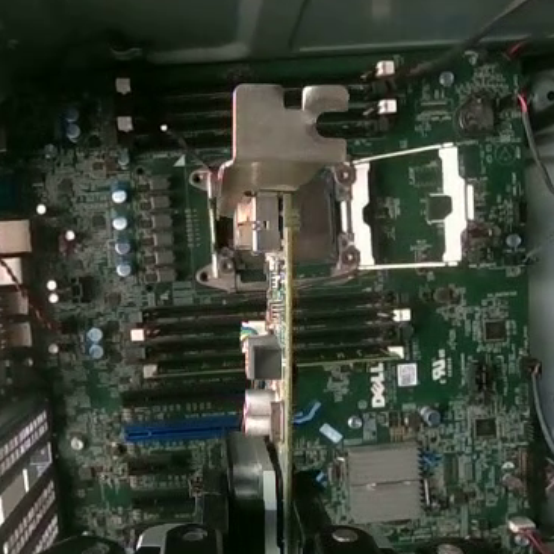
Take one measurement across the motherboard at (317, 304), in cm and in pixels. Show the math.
Actual size ~ 27.9 cm
Edge pixels: (49, 314), (526, 297)
Size in pixels = sqrt((526 - 49)**2 + (314 - 297)**2) = 477 px
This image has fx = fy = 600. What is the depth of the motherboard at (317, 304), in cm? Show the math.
Depth = focal length * actual size / size in pixels = 600 * 27.9 / 477 = 35.1 cm
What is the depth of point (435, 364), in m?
0.353
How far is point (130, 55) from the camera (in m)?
0.320
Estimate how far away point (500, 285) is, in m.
0.350
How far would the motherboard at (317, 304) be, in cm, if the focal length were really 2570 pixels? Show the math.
Depth = focal length * actual size / size in pixels = 2570 * 27.9 / 477 = 150.3 cm
